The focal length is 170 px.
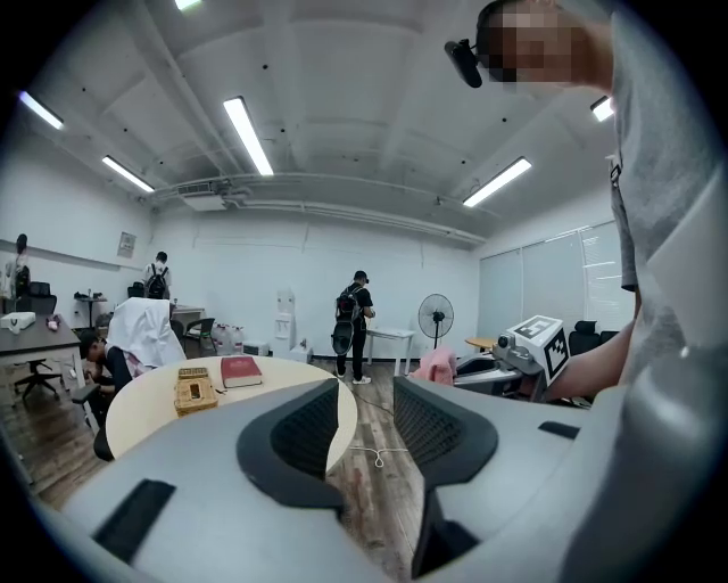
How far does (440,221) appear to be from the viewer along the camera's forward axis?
10.957 ft

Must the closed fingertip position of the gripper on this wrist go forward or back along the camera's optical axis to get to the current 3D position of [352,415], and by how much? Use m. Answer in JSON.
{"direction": "forward", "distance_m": 0.459}

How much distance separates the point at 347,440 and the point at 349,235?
10.923 feet

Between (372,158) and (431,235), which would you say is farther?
(431,235)

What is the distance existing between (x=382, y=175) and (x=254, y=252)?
3.007 meters

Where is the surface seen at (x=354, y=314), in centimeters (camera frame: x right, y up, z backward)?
(-11.4, -25.0, -215.5)

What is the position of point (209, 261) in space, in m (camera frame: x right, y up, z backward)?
(-3.214, 0.710, -2.862)

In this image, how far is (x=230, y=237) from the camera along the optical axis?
2.953 meters

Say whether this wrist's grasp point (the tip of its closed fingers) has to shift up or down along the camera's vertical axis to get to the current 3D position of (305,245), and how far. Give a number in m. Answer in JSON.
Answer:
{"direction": "up", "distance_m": 1.025}

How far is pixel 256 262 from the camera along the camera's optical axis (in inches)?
119.05

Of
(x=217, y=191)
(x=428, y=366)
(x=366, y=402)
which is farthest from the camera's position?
(x=217, y=191)

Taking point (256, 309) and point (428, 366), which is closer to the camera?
point (428, 366)

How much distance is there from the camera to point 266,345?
2.903 m

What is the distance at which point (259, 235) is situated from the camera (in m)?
3.054

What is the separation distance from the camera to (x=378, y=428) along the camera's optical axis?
1368mm

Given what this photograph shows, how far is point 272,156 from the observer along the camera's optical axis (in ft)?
7.902

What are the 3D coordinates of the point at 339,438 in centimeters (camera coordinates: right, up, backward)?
(-7.3, -44.0, -43.2)

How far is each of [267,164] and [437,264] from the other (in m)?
3.532

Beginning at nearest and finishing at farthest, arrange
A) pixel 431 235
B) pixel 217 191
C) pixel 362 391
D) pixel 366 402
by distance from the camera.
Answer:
pixel 366 402 → pixel 362 391 → pixel 217 191 → pixel 431 235

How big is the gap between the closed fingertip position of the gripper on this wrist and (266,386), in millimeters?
810

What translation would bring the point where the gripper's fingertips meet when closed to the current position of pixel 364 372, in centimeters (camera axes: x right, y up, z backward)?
(1.3, -123.1, -257.7)

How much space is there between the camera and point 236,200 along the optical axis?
2567 millimetres

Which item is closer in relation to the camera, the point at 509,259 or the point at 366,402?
the point at 366,402

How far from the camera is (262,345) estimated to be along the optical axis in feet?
9.056

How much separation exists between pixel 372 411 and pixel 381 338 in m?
1.696

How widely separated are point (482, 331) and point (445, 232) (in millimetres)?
2234

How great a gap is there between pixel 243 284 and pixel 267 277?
52.2 centimetres
